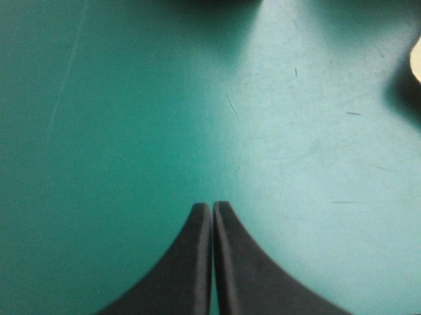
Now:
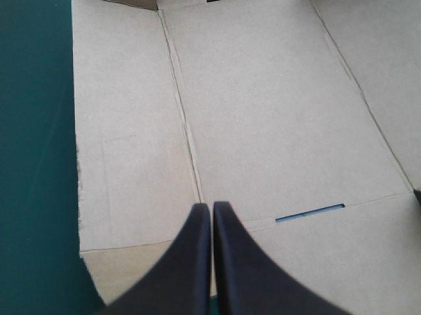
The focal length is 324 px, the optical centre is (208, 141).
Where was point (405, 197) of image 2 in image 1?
out of view
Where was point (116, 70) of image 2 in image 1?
out of view
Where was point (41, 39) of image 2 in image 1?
out of view
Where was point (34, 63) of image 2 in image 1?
out of view
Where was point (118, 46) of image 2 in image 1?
out of view
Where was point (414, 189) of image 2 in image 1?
out of view
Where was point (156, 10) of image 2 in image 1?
out of view
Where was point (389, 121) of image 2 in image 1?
out of view
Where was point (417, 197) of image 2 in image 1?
out of view
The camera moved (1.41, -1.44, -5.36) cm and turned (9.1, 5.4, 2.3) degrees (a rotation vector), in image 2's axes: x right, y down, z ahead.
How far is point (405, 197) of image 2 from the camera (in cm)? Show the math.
In image 1: out of view, so can't triangulate
Depth by eye: about 26.7 cm
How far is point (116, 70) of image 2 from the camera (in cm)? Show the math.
In image 1: out of view, so can't triangulate
Depth by eye: about 32.8 cm
